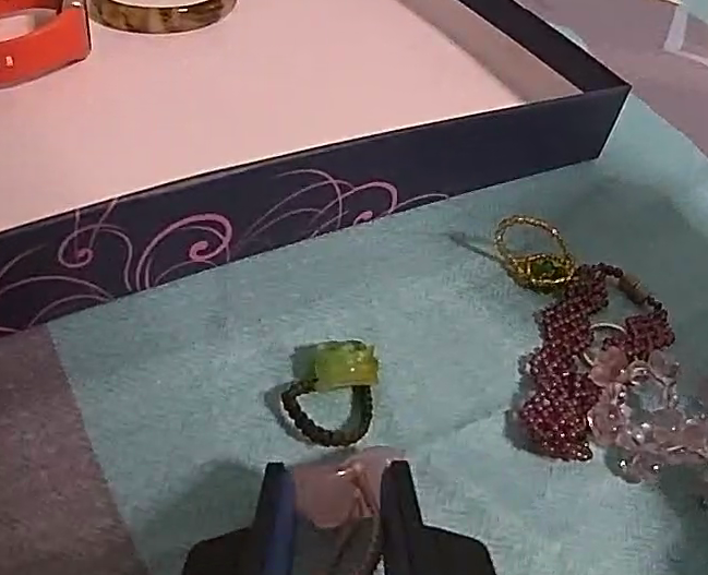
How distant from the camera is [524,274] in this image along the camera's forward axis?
18.1 cm

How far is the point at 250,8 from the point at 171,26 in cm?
4.2

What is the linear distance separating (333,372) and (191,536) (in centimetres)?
4.6

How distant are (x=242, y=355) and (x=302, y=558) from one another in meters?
0.049

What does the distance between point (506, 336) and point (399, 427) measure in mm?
41

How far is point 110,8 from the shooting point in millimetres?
233

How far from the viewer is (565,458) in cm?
14.5

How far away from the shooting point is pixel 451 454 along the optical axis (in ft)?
0.465

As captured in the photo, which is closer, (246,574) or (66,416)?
(246,574)

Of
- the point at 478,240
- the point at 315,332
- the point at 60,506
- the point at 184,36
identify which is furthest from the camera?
the point at 184,36

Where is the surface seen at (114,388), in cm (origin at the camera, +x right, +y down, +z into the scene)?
(-5.2, 2.2, 13.8)

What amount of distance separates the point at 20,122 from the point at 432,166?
0.130 metres

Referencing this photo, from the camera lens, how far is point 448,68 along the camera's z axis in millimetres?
257

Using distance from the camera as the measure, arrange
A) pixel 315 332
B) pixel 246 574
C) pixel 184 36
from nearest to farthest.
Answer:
pixel 246 574
pixel 315 332
pixel 184 36

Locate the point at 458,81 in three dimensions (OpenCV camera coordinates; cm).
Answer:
(4.1, -8.0, 25.1)

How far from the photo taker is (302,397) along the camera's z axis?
0.145 m

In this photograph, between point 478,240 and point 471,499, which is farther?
point 478,240

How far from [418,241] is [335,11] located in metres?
0.143

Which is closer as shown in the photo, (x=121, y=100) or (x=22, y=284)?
(x=22, y=284)

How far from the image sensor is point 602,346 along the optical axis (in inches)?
6.69

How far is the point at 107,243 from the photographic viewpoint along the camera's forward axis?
0.454 ft

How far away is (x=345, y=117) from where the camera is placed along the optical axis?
21.9cm

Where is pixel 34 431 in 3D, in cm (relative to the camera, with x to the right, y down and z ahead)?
(-6.7, 3.0, 12.7)
